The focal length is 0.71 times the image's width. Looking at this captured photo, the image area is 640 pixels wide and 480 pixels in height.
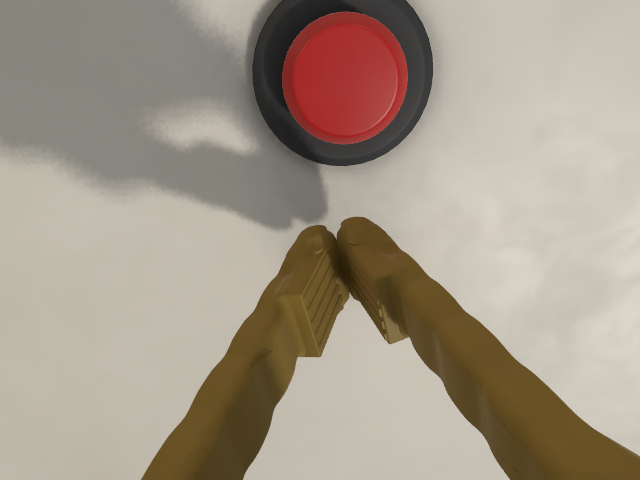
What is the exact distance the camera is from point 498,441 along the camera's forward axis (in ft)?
0.299

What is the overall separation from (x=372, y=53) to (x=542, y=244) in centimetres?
12.4

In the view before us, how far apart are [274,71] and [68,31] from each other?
82mm

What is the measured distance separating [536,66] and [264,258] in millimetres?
141

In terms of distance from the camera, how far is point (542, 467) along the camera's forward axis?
0.249 feet

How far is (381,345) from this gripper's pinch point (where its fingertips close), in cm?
8.0

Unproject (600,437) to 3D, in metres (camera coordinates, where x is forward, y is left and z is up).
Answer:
(0.075, -0.046, -0.032)

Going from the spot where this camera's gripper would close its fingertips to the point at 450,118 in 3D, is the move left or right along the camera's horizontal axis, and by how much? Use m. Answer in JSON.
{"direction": "right", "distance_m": 0.046}

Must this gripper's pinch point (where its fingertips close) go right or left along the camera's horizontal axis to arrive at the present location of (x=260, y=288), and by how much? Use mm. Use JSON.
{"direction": "left", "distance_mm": 38}

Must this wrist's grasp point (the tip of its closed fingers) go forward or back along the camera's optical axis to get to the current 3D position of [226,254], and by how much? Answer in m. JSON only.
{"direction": "forward", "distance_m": 0.039}

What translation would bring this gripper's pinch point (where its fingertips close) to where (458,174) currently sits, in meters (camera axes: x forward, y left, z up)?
(0.023, -0.052, 0.035)

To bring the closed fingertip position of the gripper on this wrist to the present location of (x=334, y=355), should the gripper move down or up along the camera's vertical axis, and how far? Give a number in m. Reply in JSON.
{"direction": "down", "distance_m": 0.054}

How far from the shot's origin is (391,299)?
5.39 inches

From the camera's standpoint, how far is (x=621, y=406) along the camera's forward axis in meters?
0.252

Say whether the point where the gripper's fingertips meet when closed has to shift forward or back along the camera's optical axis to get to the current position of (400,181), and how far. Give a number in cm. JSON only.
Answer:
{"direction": "forward", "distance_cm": 2.5}

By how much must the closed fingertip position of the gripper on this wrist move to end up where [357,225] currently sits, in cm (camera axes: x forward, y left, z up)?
(-1.9, -0.4, 1.2)

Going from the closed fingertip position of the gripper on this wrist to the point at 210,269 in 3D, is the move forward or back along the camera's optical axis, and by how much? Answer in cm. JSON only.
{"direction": "forward", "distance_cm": 4.2}

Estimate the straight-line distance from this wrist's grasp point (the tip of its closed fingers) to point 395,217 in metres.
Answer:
0.044

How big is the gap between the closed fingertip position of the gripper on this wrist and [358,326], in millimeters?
67

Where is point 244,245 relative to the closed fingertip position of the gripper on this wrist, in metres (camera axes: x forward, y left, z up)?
(0.037, 0.044, 0.004)
